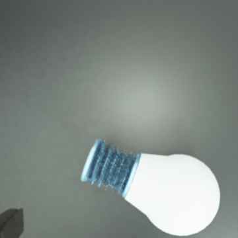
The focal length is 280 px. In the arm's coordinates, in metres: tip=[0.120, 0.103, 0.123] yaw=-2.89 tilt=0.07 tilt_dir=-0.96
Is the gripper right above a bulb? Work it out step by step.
Bulb: at (158, 186)
Spot straight below the gripper: (135, 194)
Error right in the picture: about 0.012 m
Error up in the picture: about 0.005 m
Picture right, in the arm's axes = (cos(yaw), sin(yaw)) = (cos(-2.89), sin(-2.89)) = (-0.969, -0.249)
Picture up, in the arm's axes = (-sin(yaw), cos(yaw)) = (0.249, -0.969)
Move = error right * picture right + error up * picture up = 0.012 * (-0.969, -0.249) + 0.005 * (0.249, -0.969) = (-0.010, -0.008) m
Goal = tip + move = (0.120, 0.103) + (-0.010, -0.008) = (0.110, 0.095) m
Length of the move = sqrt((-0.010)^2 + (-0.008)^2) = 0.013 m
Lined up (within 0.02 m)? 0.013 < 0.02, so yes
